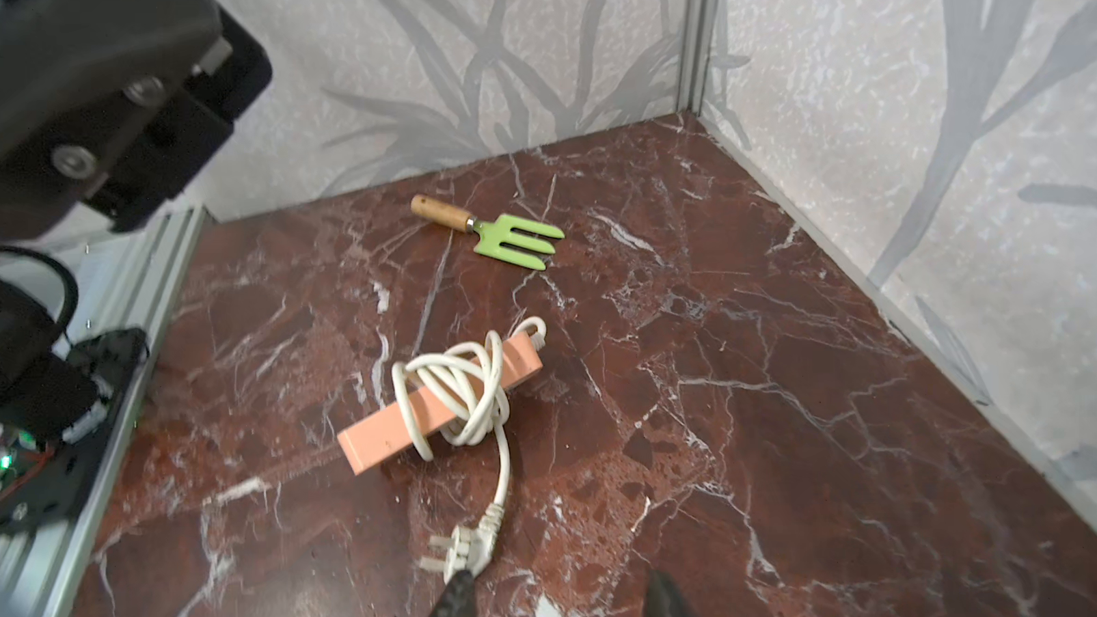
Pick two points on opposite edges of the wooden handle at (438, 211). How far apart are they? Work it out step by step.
True span ~ 7.8 cm
Edges: (410, 202), (468, 222)
Apparent span = sqrt((468 - 410)**2 + (222 - 202)**2) = 61 px
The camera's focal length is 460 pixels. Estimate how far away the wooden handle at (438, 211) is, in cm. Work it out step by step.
Distance from the camera = focal length * true span / apparent span = 460 * 7.8 / 61 = 58.8 cm
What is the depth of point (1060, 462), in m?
0.354
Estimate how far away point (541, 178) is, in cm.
61.9
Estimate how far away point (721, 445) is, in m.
0.371
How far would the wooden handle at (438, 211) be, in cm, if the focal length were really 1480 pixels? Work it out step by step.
Distance from the camera = focal length * true span / apparent span = 1480 * 7.8 / 61 = 189.2 cm
